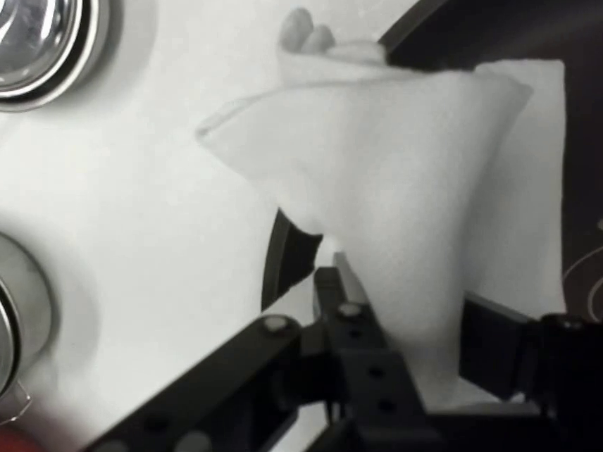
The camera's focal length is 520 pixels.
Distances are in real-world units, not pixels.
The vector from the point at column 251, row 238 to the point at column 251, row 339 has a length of 15.6 centimetres.
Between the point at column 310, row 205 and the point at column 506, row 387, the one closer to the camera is the point at column 506, row 387.
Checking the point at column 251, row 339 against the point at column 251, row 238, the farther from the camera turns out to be the point at column 251, row 238.
